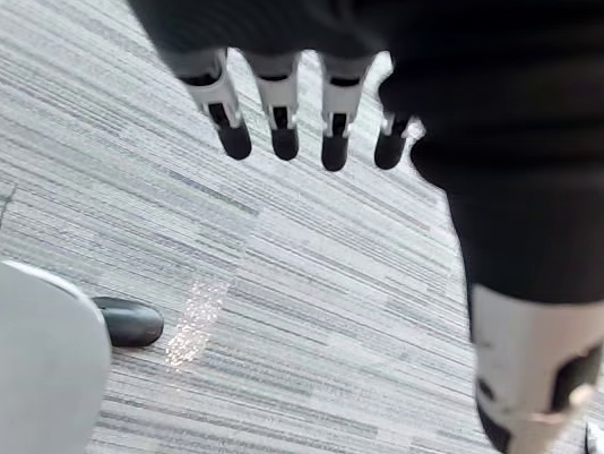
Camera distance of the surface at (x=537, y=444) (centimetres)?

11.5

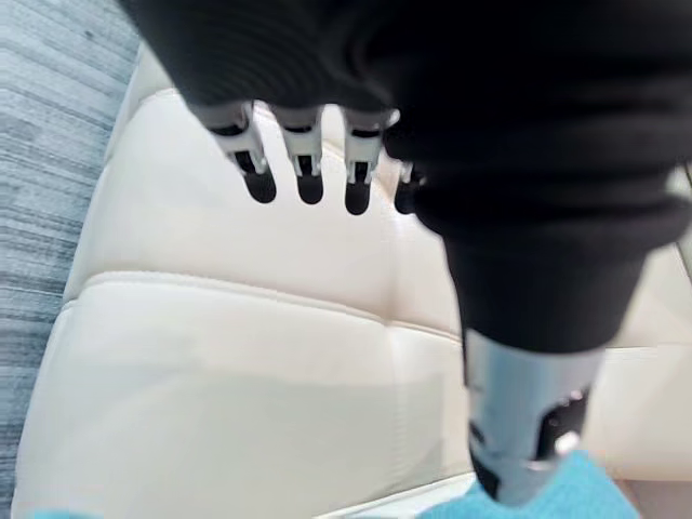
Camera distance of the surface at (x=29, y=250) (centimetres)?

45.7

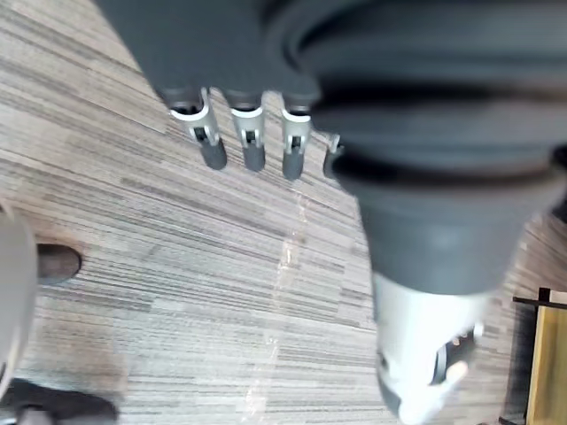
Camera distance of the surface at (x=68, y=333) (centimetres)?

50.7

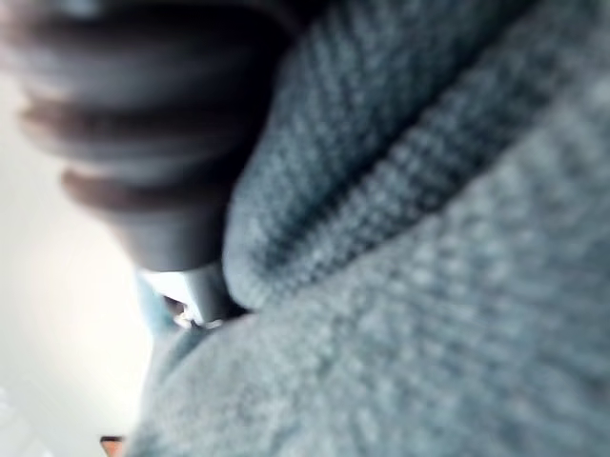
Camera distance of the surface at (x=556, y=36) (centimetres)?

4.0

